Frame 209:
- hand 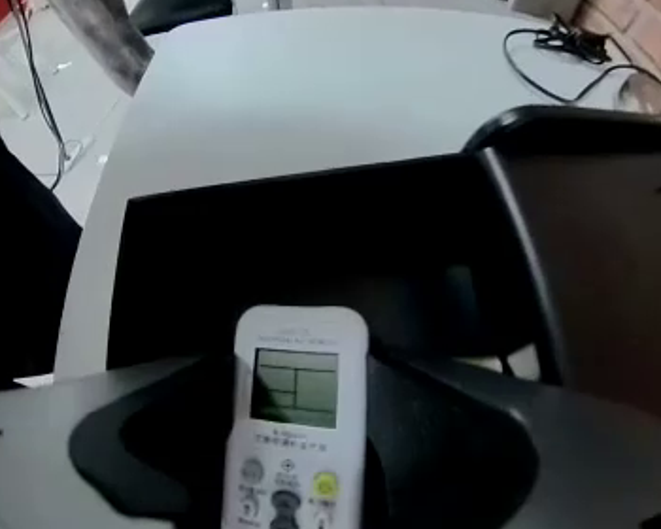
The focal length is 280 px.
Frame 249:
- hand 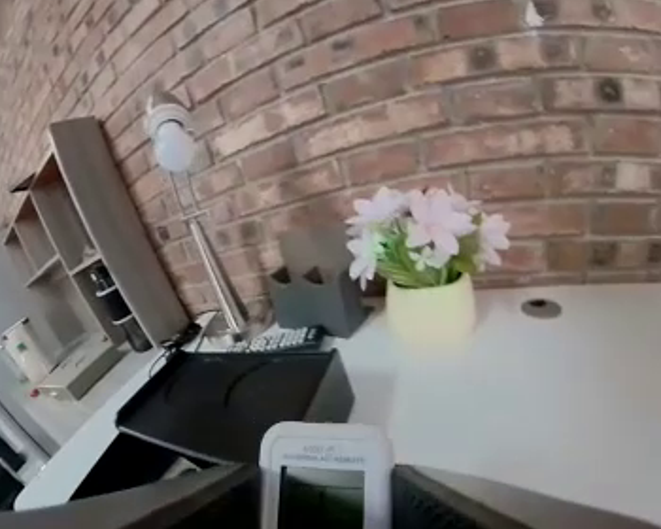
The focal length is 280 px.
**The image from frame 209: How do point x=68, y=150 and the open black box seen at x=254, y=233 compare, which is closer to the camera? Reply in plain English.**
The open black box seen at x=254, y=233 is the nearer one.

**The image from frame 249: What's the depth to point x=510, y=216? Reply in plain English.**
Estimated at 400 mm.

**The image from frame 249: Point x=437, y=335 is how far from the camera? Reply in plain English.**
I'd estimate 357 mm.

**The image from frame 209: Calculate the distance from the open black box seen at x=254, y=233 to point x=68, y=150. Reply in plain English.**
It comes to 1749 mm.

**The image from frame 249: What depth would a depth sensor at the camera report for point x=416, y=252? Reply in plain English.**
That's 313 mm.

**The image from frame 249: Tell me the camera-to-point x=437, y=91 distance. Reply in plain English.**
Its depth is about 377 mm.

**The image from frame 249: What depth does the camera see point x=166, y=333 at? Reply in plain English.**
Maybe 679 mm.

